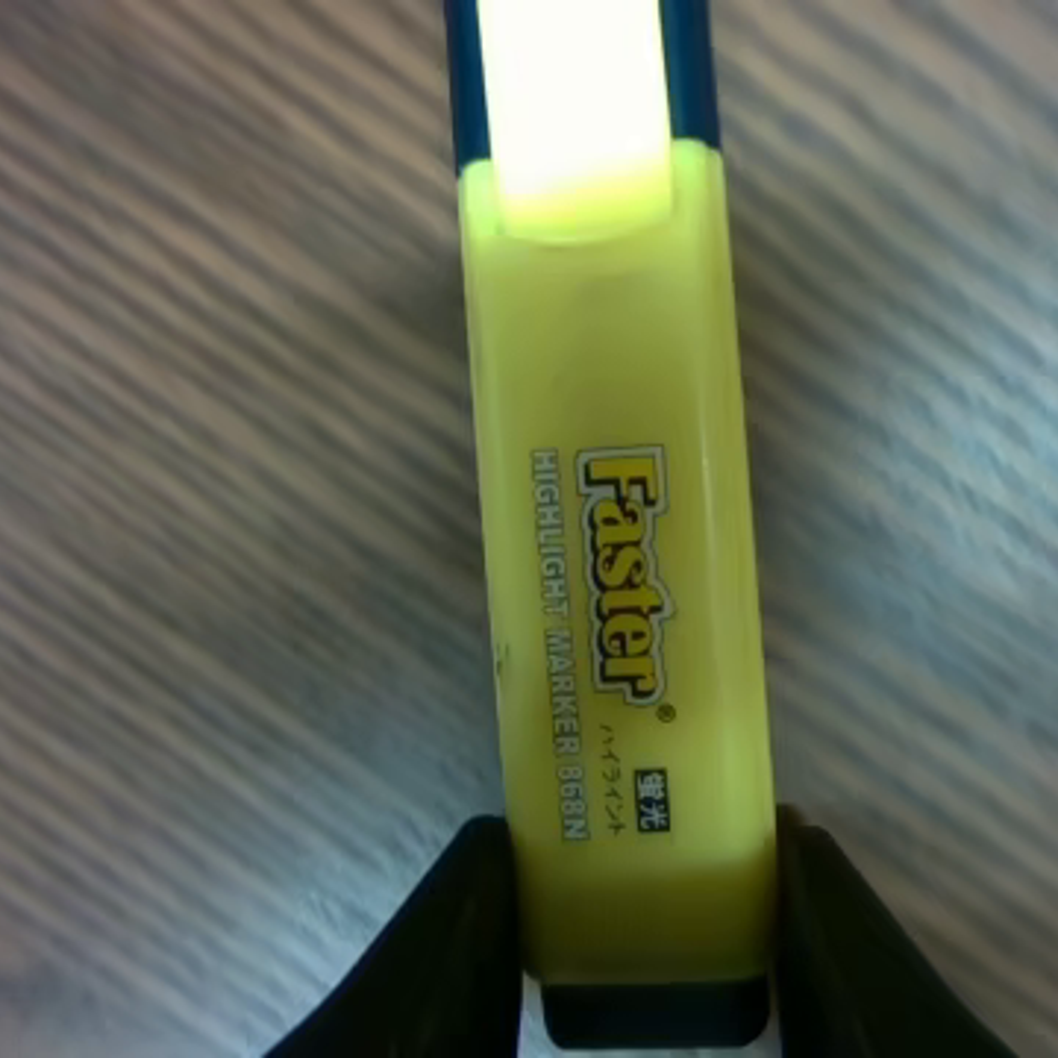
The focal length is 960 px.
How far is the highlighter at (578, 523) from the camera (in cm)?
8.4
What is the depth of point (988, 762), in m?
0.097
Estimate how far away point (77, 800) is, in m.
0.103
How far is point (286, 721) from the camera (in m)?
0.101
